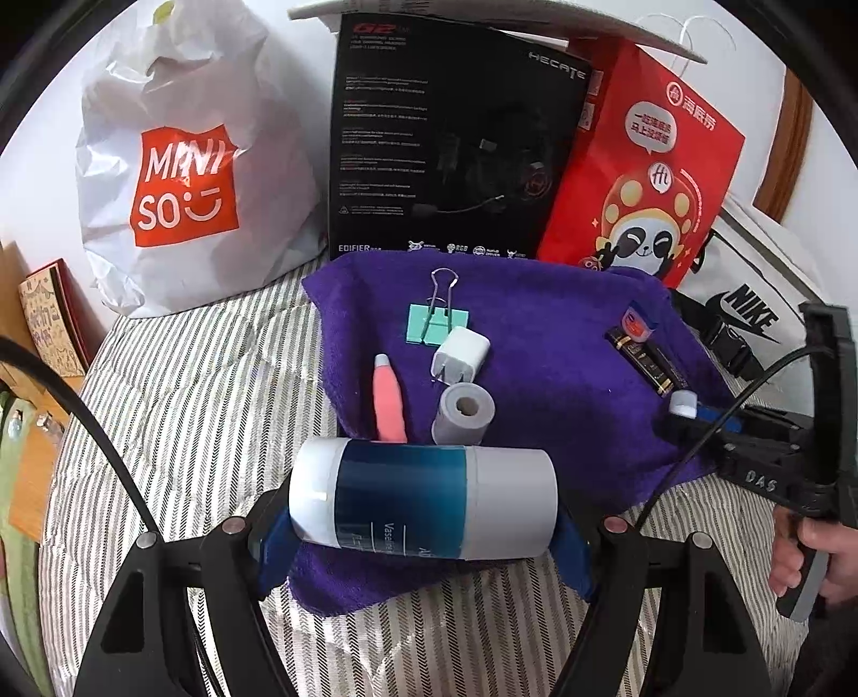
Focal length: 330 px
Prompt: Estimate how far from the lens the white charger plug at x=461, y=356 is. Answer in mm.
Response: ~194 millimeters.

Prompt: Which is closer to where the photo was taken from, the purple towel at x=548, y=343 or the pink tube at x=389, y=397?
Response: The pink tube.

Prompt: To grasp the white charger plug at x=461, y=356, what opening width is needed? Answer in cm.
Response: ~2.7 centimeters.

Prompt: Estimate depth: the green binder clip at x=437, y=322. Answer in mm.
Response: ~226 millimeters.

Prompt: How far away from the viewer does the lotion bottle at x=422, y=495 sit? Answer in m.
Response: ~0.085 meters.

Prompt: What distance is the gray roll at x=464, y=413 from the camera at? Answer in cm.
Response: ~17.4 centimeters.

